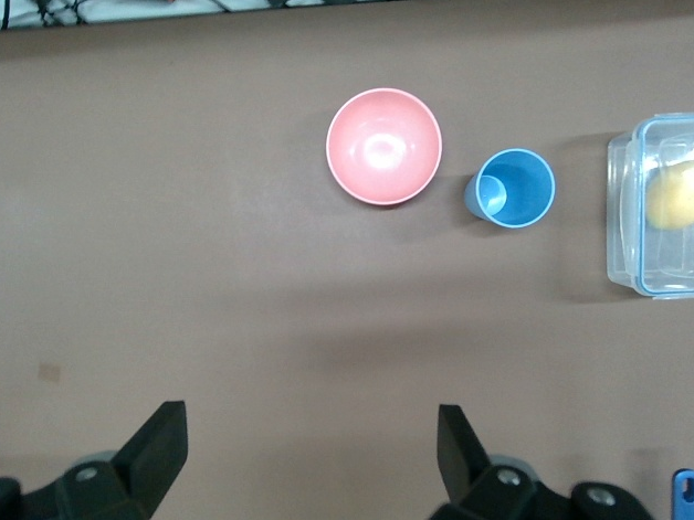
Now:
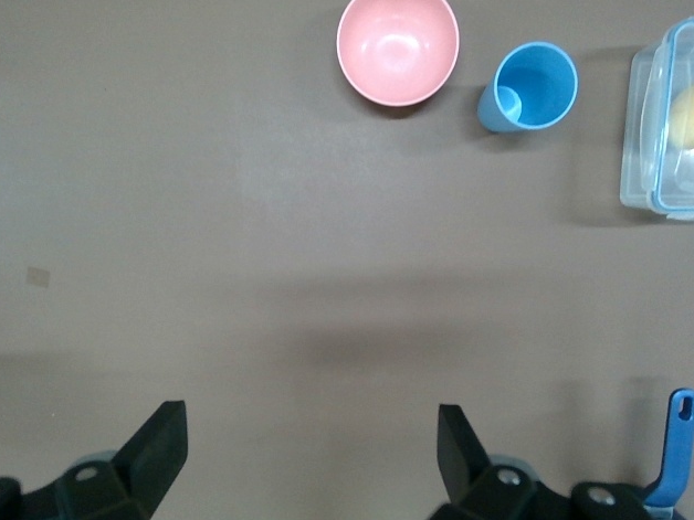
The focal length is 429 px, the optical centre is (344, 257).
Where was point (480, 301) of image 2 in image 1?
[478, 380]
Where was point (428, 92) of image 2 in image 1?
[415, 190]
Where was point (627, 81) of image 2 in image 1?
[604, 165]
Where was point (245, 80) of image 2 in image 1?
[243, 180]
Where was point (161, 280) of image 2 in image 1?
[168, 372]
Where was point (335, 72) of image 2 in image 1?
[327, 171]
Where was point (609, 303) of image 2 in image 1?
[605, 376]
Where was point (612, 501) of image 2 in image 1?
on the gripper
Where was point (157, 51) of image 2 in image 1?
[159, 157]
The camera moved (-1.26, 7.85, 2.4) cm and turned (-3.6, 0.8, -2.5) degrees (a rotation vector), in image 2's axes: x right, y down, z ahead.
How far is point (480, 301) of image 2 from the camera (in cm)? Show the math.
Same point in image 1: (478, 380)
Lens distortion: small
Without the rotation = (478, 380) rotated by (3.6, -0.8, 2.5) degrees = (465, 356)
Disparity in y = 356 - 301 = 55 px
Pixels from centre = 356 - 257 = 99 px
Depth = (focal length · move down - pixels from centre · move ahead) / disparity = (429 · 7.85 - 99 · 2.4) / 55 = (3367.65 - 237.6) / 55 = 3130.05 / 55 = 56.9 cm
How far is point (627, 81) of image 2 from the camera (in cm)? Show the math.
Same point in image 1: (604, 165)
Lens distortion: small
Without the rotation = (604, 165) rotated by (3.6, -0.8, 2.5) degrees = (604, 149)
Disparity in y = 149 - 81 = 68 px
Pixels from centre = 149 - 257 = -108 px
Depth = (focal length · move down - pixels from centre · move ahead) / disparity = (429 · 7.85 - (-108) · 2.4) / 68 = (3367.65 - (-259.2)) / 68 = 3626.85 / 68 = 53.3 cm
